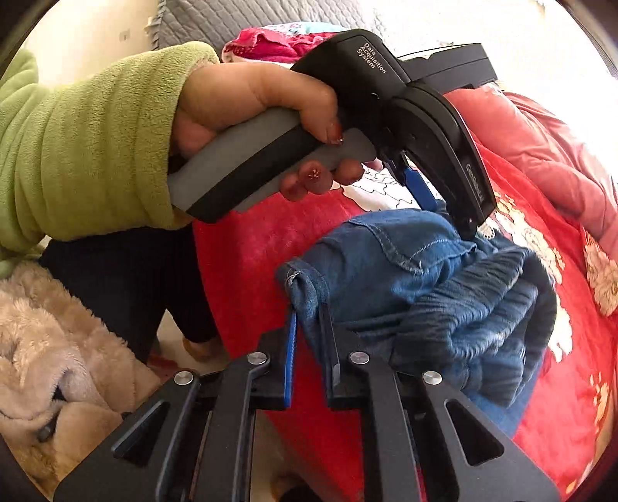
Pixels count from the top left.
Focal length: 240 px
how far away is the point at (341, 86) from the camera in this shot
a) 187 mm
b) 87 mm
b
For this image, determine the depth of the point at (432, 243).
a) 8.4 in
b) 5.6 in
b
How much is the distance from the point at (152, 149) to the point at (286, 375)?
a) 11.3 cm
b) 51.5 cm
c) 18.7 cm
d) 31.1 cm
a
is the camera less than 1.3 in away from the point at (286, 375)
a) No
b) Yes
a
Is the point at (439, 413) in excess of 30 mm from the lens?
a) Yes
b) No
a
